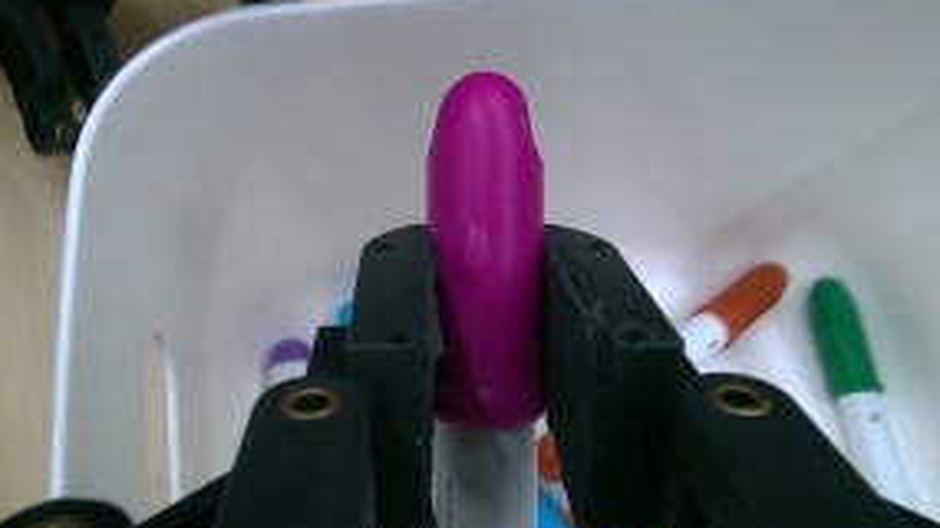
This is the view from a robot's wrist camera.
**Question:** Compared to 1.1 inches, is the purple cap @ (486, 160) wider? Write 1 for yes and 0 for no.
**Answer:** 0

